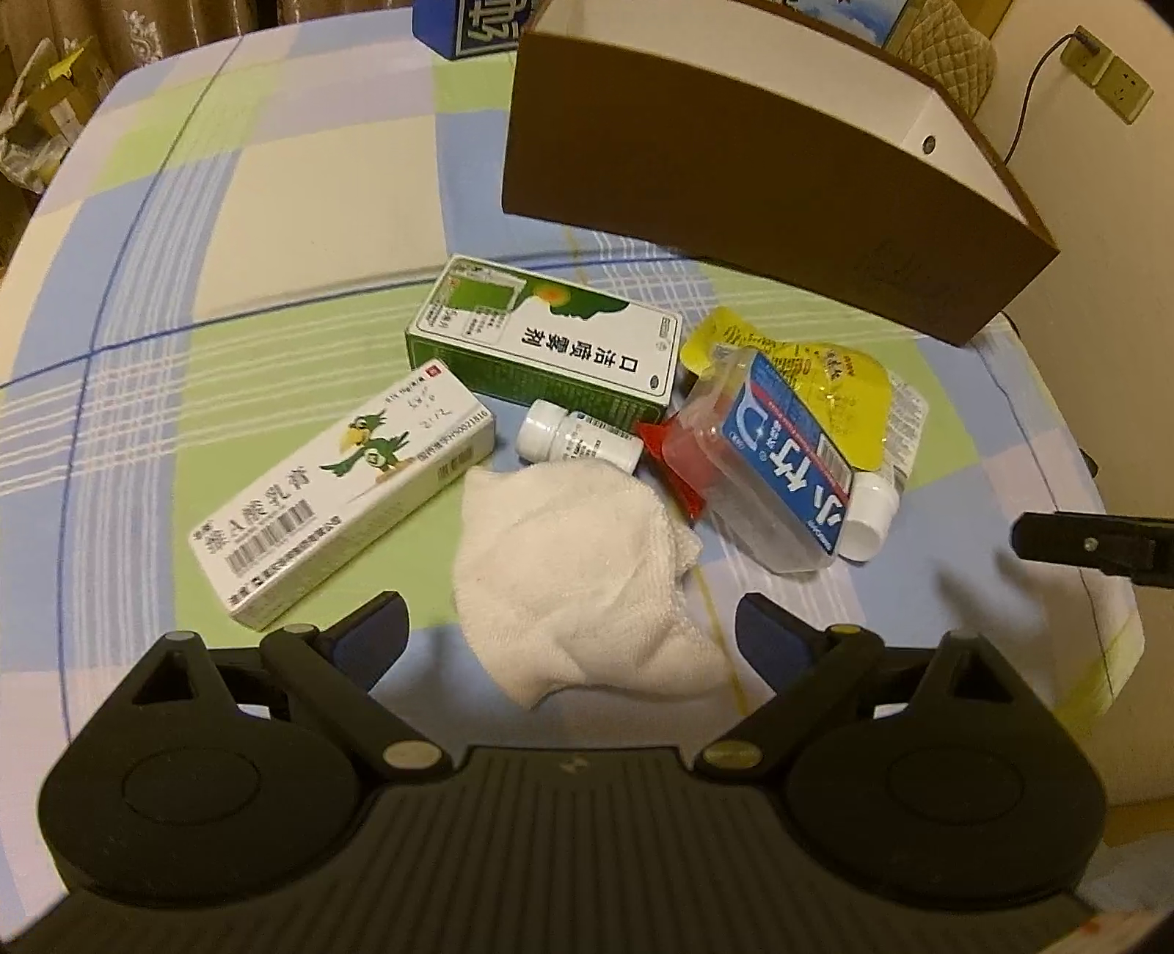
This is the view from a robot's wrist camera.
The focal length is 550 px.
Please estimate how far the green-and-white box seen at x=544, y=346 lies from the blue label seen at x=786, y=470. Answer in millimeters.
110
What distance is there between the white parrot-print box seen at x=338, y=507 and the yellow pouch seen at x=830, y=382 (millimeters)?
222
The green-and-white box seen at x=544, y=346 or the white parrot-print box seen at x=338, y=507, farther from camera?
green-and-white box
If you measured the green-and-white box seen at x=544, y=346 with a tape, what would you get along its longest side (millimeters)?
114
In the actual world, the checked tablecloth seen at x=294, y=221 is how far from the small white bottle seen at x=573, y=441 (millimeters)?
223
